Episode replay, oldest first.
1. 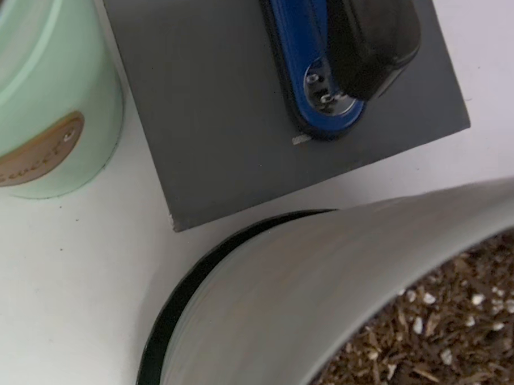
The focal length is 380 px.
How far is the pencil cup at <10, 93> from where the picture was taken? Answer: 93 mm.
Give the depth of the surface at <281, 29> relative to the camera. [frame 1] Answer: 207 mm.
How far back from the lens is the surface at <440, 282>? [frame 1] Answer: 147 mm.
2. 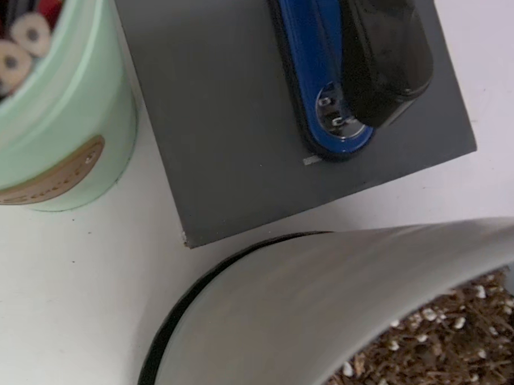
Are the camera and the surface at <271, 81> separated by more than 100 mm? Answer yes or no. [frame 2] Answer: Yes.
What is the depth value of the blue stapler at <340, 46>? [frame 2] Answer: 191 mm.
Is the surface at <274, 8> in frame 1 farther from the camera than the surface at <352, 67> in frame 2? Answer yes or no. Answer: Yes.
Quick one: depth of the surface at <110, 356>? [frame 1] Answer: 212 mm.
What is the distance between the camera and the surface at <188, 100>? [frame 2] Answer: 204 mm.
